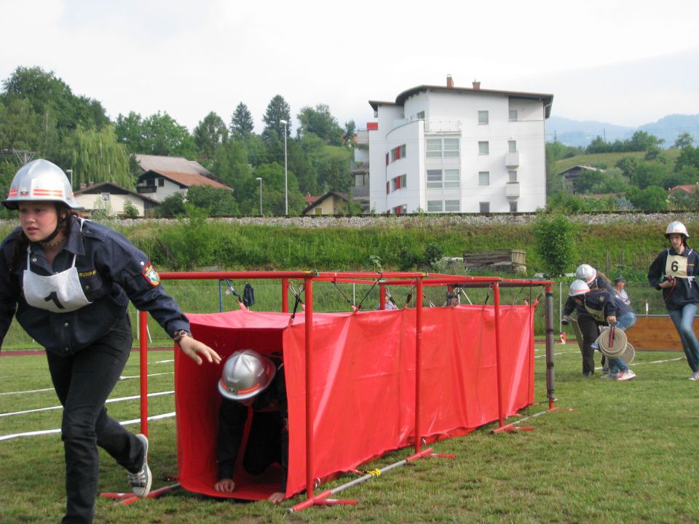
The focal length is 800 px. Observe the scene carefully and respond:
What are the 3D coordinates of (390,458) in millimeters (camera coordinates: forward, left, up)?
(6996, -359, -1711)

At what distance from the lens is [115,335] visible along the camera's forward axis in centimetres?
482

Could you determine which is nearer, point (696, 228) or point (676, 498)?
point (676, 498)

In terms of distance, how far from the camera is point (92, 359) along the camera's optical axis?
4691 millimetres

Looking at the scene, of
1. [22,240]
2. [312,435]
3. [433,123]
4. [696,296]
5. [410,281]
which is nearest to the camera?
[22,240]

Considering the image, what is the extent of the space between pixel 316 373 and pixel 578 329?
349 inches

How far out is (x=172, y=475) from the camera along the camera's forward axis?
6.24 metres

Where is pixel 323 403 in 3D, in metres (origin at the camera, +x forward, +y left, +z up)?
(5.82, 0.19, -1.03)

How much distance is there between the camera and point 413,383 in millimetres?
7207

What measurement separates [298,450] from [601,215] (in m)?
53.3

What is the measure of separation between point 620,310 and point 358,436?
8111mm

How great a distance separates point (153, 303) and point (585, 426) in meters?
5.35

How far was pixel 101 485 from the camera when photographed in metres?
6.11

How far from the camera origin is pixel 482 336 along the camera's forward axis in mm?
8477

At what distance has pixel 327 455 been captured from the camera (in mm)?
5895

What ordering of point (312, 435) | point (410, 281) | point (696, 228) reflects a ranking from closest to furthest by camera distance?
point (312, 435), point (410, 281), point (696, 228)

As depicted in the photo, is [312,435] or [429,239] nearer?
[312,435]

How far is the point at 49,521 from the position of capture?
503 cm

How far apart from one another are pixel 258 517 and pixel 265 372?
1041 mm

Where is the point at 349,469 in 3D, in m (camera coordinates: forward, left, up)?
(6.15, 0.00, -1.59)

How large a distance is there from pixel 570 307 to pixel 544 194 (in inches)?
2470

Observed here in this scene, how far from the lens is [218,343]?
6.57 m

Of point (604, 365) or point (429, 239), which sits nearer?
point (604, 365)
